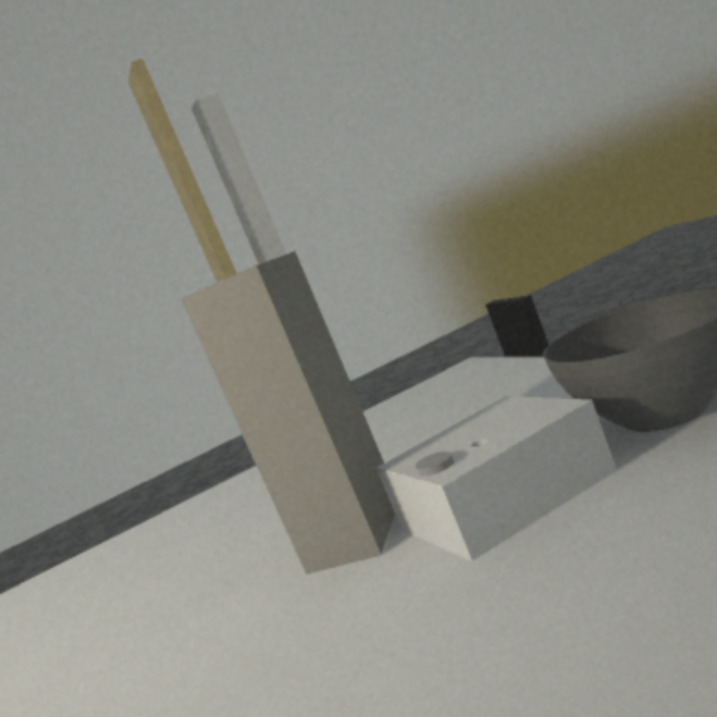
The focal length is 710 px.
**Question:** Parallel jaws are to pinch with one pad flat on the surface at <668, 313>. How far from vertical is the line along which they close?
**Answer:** 79°

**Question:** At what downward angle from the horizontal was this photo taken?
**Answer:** 9°

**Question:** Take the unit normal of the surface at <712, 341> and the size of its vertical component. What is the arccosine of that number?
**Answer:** 79°

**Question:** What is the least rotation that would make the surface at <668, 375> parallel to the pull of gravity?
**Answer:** 19°

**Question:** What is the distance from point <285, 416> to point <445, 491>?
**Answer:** 14.0 cm

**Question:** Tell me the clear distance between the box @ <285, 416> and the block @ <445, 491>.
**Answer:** 1.3 cm

